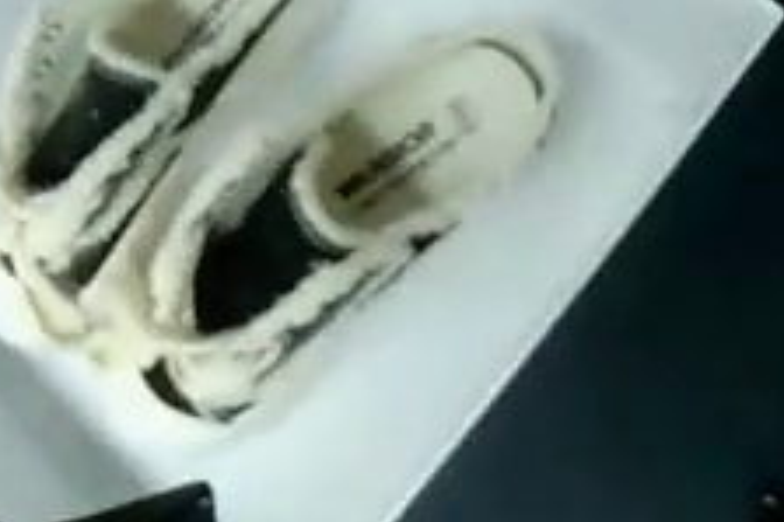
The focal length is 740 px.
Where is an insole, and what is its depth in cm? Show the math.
Location: (449, 124)
Endpoints: (399, 81), (458, 200)
Span in pixels = sqrt((458 - 399)^2 + (200 - 81)^2) = 133 px
Physical span: about 5.9 cm
Distance = focal length * physical span / span in pixels = 740 * 5.9 / 133 = 32.8 cm
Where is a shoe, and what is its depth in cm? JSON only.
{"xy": [295, 229], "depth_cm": 27.3}
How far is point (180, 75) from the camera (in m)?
0.28
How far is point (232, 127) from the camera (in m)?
0.35
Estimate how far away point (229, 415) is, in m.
0.32
